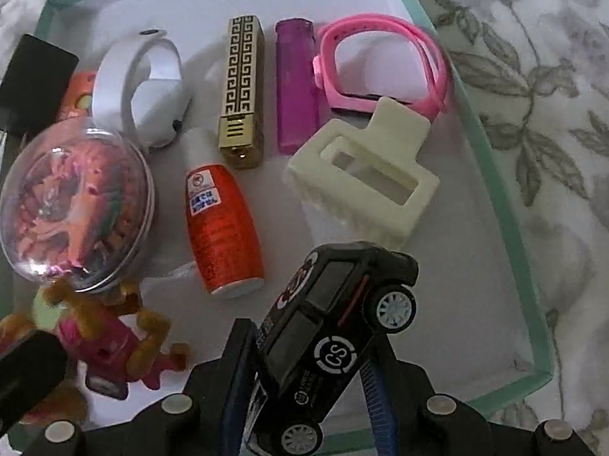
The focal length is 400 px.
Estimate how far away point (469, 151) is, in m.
0.16
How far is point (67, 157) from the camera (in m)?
0.14
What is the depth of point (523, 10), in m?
0.20
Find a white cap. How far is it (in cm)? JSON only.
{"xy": [202, 149], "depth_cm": 16.4}
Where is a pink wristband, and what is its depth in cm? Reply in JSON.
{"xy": [380, 63], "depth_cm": 18.8}
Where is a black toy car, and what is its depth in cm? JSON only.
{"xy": [335, 340], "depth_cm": 9.5}
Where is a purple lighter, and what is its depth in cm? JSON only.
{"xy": [296, 83], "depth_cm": 17.8}
